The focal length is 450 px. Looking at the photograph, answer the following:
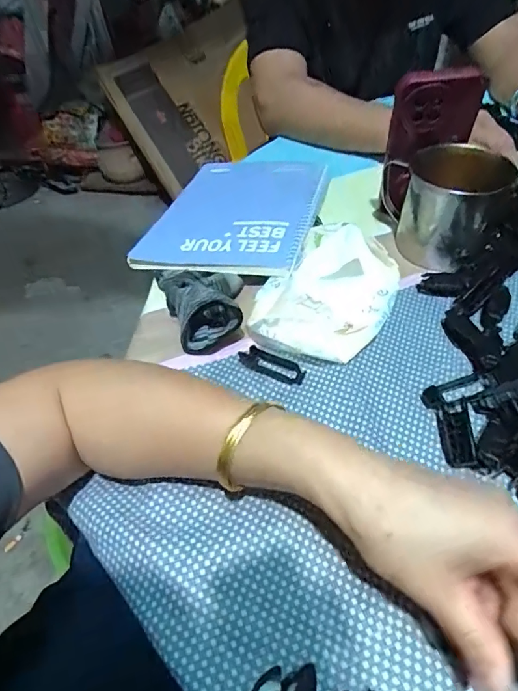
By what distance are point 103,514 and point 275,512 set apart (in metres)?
0.117

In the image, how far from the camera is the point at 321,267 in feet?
1.331

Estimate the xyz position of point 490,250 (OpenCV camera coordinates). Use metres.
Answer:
(0.232, -0.095, 0.453)

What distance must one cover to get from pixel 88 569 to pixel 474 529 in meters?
0.667

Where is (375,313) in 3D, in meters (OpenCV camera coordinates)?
(0.101, -0.027, 0.392)

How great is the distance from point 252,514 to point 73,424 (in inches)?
5.01

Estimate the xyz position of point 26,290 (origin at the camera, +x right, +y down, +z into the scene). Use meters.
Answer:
(-1.178, -0.279, 2.293)

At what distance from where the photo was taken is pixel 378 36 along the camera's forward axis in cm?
95.0

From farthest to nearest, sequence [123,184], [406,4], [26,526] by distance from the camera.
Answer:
[123,184], [26,526], [406,4]

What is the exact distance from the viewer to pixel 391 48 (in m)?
0.979

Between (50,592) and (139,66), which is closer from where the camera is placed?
(50,592)

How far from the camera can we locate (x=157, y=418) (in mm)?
278

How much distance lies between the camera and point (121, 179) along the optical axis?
8.819 ft

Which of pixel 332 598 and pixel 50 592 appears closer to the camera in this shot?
pixel 332 598

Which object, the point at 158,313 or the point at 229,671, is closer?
the point at 229,671

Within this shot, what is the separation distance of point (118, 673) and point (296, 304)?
625 mm

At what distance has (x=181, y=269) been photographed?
0.452 metres

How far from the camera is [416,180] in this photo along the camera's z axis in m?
0.427

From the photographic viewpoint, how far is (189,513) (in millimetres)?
295

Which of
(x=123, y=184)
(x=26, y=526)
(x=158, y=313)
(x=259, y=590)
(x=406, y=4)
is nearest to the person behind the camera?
(x=259, y=590)

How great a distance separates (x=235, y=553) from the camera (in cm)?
27.0

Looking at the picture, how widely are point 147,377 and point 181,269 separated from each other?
0.185 metres

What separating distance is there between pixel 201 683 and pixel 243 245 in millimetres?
356
